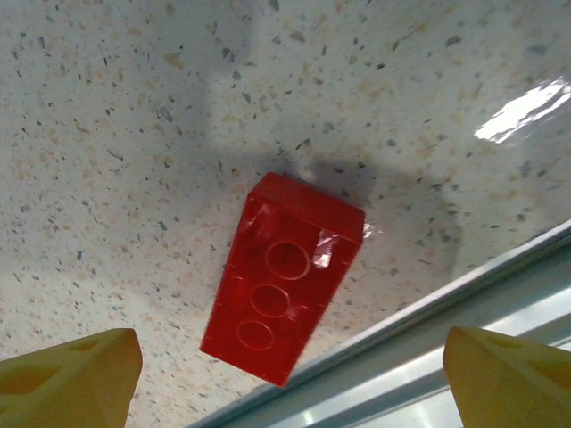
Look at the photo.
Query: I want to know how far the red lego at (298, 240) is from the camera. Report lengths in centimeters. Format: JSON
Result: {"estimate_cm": 9.1}
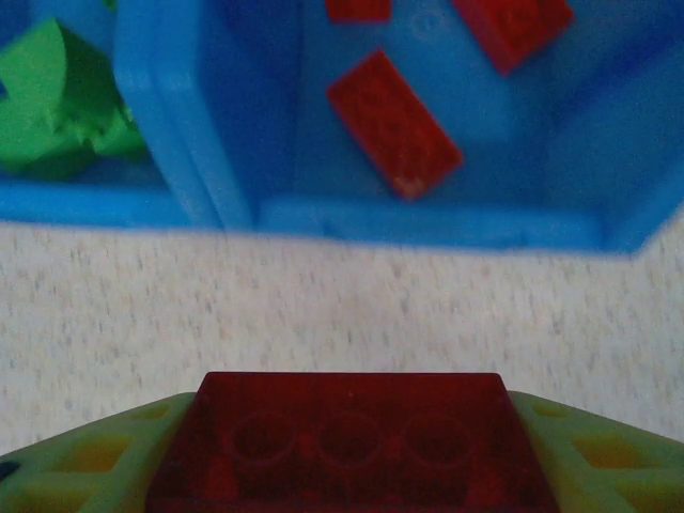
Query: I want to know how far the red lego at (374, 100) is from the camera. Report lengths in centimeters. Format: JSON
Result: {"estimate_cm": 18.8}
